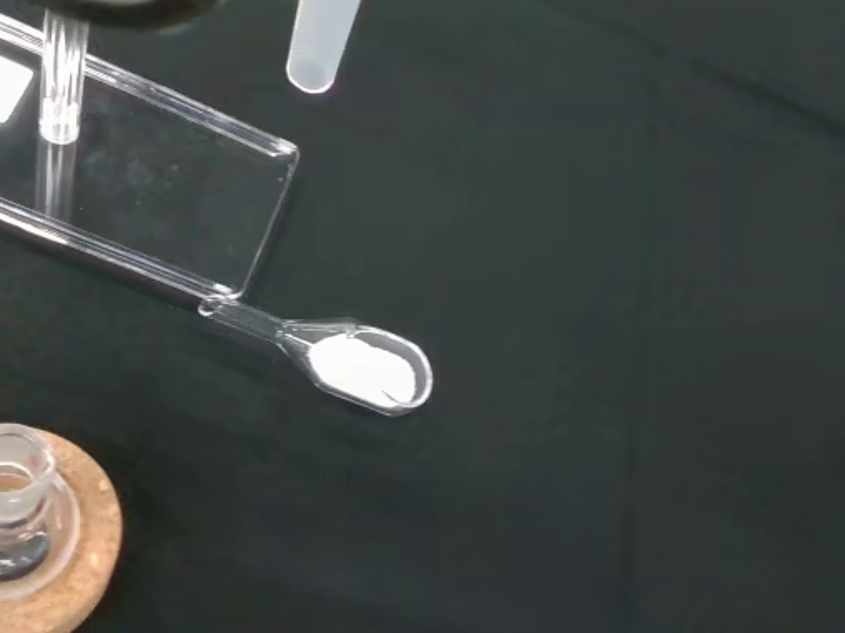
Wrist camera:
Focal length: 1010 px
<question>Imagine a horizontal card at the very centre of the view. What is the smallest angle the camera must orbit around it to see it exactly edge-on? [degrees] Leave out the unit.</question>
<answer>55</answer>
